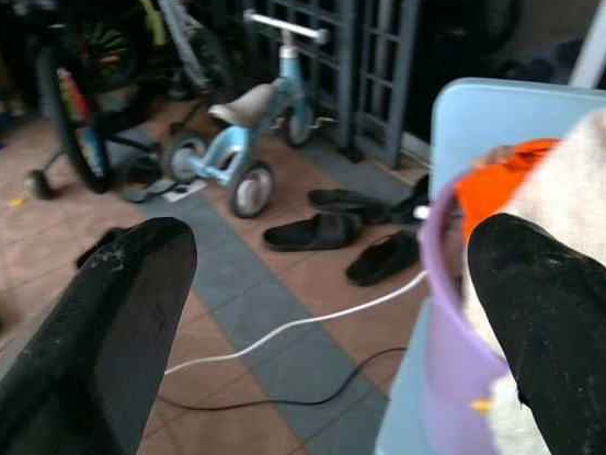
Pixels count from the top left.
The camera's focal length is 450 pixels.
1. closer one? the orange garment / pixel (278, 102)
orange garment
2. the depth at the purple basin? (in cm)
36.1
